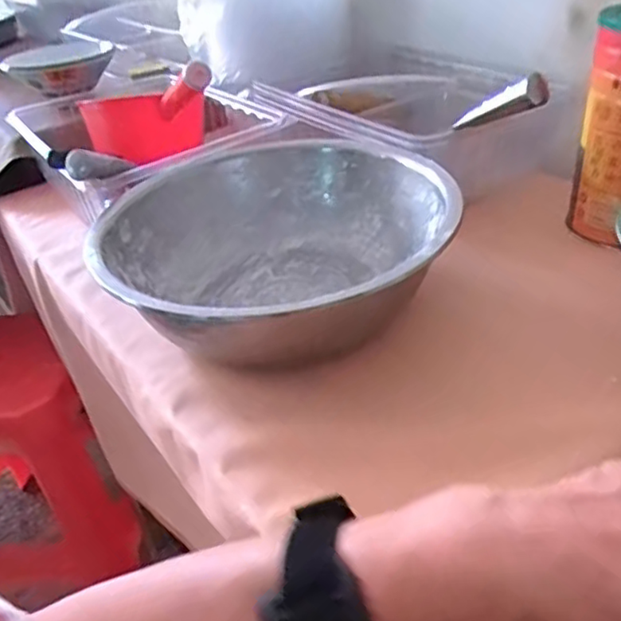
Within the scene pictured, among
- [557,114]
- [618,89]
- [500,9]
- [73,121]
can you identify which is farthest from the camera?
[73,121]

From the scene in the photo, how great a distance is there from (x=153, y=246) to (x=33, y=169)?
1.303 ft

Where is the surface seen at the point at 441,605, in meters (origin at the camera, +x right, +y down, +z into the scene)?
(0.044, 0.100, 0.215)

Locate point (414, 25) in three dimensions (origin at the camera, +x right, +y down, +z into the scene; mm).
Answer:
(165, -454, 1011)

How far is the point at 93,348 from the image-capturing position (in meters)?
0.669

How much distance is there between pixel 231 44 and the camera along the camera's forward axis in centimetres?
96.6

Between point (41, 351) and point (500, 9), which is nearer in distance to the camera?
point (500, 9)

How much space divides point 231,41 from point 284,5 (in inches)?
4.23

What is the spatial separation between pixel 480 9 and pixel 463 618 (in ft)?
3.010

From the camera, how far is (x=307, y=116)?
78.9 centimetres

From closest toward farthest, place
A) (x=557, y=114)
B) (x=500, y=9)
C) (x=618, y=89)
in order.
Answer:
(x=618, y=89)
(x=557, y=114)
(x=500, y=9)

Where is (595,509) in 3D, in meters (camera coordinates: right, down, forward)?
(0.101, 0.071, 0.226)

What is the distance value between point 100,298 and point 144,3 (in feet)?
4.135

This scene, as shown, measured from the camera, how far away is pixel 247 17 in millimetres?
960

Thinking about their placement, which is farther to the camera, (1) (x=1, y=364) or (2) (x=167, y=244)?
(1) (x=1, y=364)

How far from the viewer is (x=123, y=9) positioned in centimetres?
154.1

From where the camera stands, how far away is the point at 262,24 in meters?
0.985

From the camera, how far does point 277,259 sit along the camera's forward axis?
723mm

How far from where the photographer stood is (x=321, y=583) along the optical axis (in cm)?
22.3

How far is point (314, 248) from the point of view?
0.740 meters

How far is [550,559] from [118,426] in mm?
959

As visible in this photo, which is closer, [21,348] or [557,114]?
[557,114]
